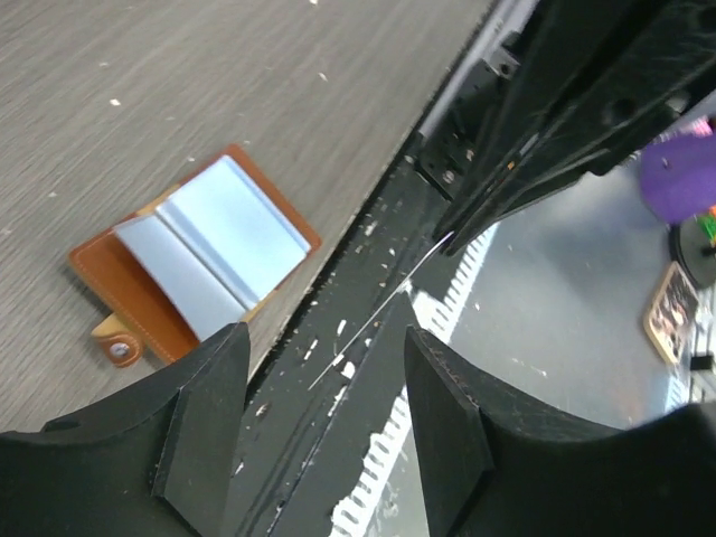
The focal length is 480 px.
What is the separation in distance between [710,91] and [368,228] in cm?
27.0

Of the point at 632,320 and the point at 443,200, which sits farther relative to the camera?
the point at 632,320

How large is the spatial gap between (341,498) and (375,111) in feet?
1.10

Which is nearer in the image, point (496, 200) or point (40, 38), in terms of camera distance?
point (496, 200)

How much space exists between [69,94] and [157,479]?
0.32m

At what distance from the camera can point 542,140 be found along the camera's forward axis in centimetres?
17.6

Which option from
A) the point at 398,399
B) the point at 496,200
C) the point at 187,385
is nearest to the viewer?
the point at 187,385

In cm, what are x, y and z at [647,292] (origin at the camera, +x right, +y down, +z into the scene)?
(38.5, 3.2, 66.2)

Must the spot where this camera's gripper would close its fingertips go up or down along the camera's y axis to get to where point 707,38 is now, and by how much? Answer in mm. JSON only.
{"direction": "up", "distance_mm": 85}

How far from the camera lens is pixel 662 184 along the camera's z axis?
0.70m

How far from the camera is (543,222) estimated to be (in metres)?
0.57

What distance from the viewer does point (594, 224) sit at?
24.69 inches

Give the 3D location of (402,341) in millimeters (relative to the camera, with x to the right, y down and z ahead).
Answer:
(37, 62, 412)

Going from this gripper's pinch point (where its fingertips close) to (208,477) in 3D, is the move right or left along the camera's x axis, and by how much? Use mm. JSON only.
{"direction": "left", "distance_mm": 19}

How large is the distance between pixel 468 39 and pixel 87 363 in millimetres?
529

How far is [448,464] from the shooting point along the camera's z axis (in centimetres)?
9.0

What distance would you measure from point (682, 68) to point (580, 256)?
18.73 inches

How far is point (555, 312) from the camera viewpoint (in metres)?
0.54

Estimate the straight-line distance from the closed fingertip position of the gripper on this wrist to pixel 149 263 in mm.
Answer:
160

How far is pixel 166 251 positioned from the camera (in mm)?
293

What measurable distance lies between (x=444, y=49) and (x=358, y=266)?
0.973 feet

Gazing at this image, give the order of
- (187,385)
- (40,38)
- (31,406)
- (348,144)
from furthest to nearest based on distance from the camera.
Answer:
(348,144) > (40,38) > (31,406) > (187,385)

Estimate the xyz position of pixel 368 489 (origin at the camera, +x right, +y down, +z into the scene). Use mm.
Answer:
(8, 165, 360)

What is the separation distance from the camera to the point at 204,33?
375 mm

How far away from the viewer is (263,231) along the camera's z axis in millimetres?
351

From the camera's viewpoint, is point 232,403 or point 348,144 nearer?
point 232,403

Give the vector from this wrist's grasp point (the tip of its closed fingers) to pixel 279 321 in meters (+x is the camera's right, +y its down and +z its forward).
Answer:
(-0.047, 0.020, 0.205)
